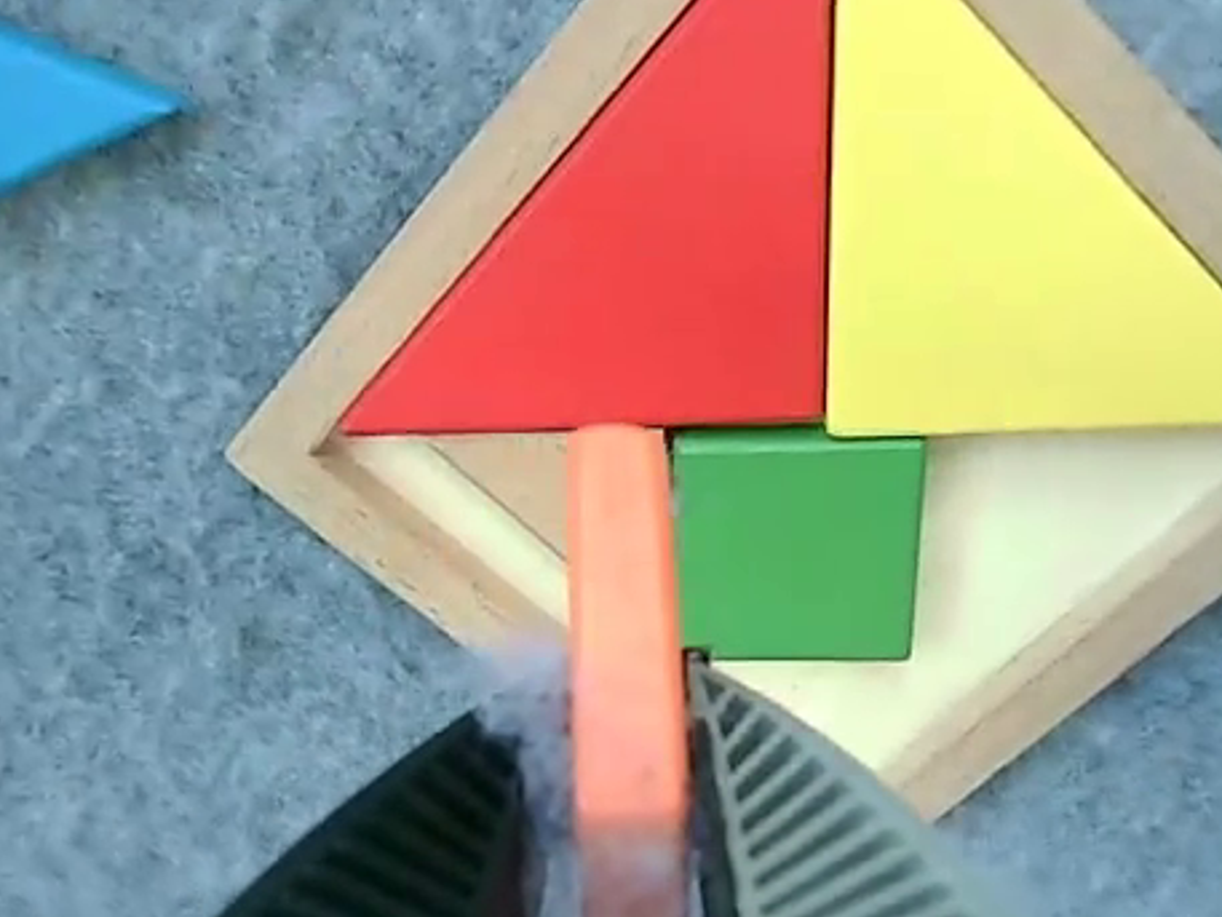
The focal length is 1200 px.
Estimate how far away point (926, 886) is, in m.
0.094
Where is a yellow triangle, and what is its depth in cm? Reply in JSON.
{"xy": [1012, 290], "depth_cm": 15.7}
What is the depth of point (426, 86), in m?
0.159
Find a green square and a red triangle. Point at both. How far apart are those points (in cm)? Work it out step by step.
Green square: at (798, 519), depth ≈ 17.1 cm
Red triangle: at (648, 292), depth ≈ 15.9 cm
Gap in the image plane ≈ 3.7 cm
Depth gap = 17.1 - 15.9 = 1.2 cm
Distance = sqrt(gap in the image plane^2 + depth gap^2) = sqrt(3.7^2 + 1.2^2) = 3.9 cm
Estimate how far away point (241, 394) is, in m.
0.176
